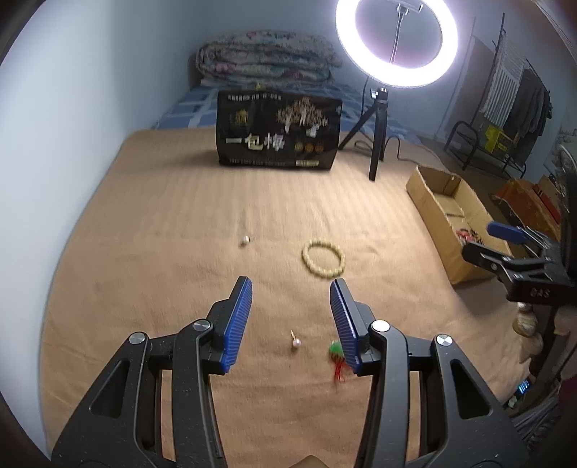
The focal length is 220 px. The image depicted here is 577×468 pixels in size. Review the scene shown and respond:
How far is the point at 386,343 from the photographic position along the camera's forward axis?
0.06 meters

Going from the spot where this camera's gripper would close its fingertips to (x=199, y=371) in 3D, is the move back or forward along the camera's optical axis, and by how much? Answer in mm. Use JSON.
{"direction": "back", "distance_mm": 76}

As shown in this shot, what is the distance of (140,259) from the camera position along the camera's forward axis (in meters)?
0.26

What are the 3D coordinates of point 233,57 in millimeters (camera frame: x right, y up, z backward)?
(-268, 819, -816)

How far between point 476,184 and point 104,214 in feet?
7.14

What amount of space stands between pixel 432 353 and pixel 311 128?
411mm

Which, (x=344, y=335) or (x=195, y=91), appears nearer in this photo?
(x=344, y=335)

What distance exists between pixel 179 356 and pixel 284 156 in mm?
402

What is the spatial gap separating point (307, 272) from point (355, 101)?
42.04 inches

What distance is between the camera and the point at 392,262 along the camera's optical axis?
1.009 feet

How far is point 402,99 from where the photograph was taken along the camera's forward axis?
1.53 meters

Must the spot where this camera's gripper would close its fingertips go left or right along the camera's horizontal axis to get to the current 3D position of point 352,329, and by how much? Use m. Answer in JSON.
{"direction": "right", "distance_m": 0.024}

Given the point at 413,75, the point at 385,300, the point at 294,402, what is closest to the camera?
the point at 294,402

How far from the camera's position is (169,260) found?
262mm

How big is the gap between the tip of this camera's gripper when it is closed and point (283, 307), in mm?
130

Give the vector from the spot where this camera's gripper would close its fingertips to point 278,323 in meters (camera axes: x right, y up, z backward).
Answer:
(-0.012, -0.073, -0.102)

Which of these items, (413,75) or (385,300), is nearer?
(385,300)

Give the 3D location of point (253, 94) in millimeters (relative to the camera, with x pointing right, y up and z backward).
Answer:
(-64, 239, -344)

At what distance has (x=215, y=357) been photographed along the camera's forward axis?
0.216ft

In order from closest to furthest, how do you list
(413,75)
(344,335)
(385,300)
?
(344,335) < (385,300) < (413,75)

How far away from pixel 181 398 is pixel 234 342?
37 mm

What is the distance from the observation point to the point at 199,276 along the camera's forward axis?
0.26 meters

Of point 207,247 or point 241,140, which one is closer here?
point 207,247

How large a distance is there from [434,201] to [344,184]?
0.18 meters

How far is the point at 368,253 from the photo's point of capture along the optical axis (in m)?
0.31

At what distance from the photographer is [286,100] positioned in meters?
0.36

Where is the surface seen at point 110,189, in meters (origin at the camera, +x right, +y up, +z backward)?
(-0.354, 0.076, -0.331)
